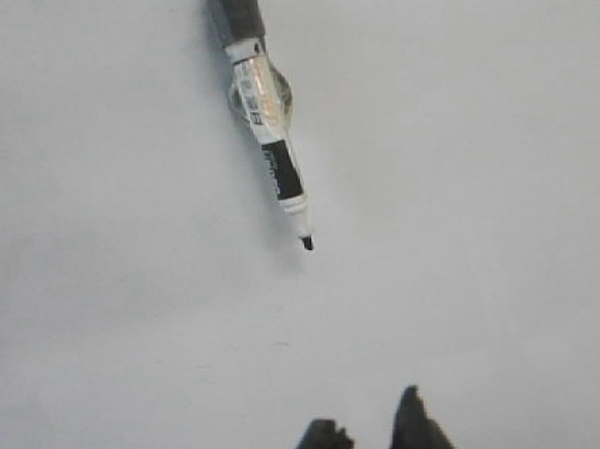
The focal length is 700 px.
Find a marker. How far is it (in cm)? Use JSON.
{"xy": [275, 145], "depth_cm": 33.6}
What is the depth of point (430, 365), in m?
0.425
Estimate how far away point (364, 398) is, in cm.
42.5
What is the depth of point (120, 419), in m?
0.401
